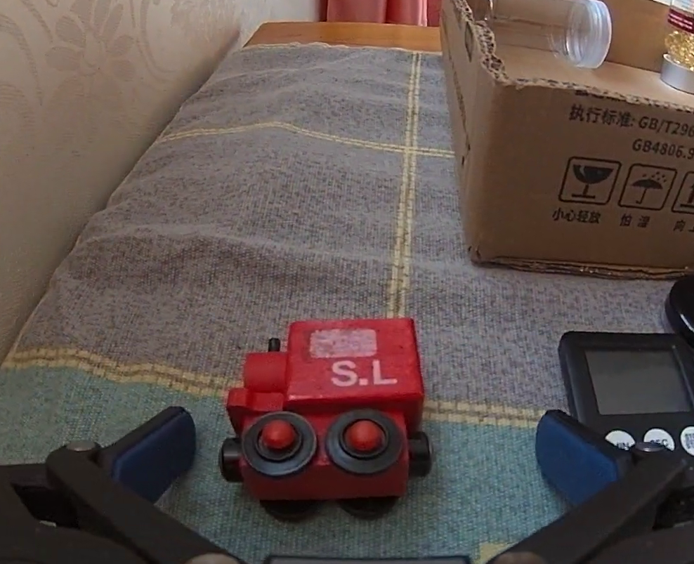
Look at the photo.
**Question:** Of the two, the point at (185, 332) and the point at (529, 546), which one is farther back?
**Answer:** point at (185, 332)

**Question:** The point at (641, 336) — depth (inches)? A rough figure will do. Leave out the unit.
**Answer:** 6

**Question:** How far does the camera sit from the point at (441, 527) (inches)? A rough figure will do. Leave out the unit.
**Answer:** 5

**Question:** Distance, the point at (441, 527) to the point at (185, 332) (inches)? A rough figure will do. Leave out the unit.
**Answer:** 4

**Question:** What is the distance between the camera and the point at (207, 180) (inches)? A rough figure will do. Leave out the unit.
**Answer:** 9

